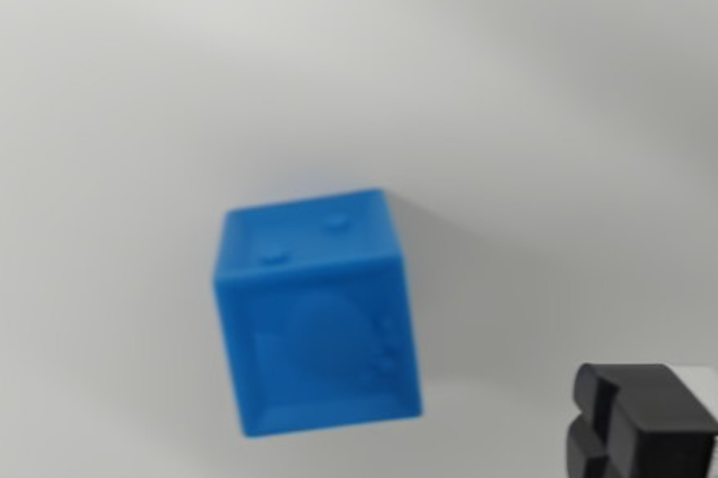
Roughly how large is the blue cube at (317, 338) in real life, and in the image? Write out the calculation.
Physical span ≈ 7.1 cm
Edge pixels: (298, 202), (330, 425)
Span in pixels = √((330 − 298)² + (425 − 202)²) = 225 px
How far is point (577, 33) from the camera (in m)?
0.26
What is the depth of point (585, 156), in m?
0.27
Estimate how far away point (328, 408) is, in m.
0.24
